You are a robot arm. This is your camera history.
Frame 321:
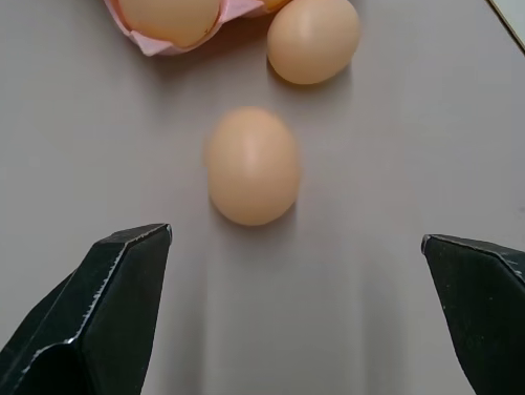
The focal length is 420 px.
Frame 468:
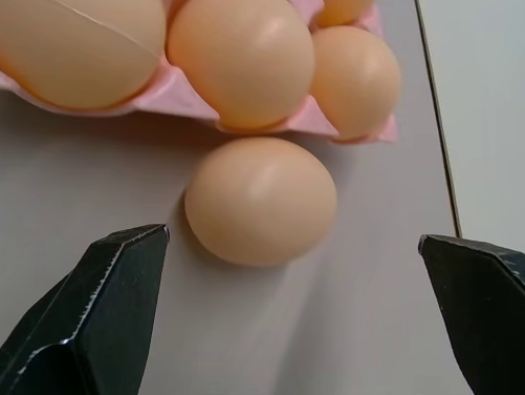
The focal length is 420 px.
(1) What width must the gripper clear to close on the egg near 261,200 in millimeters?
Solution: The true width of the egg near 261,200 is 46 millimeters.
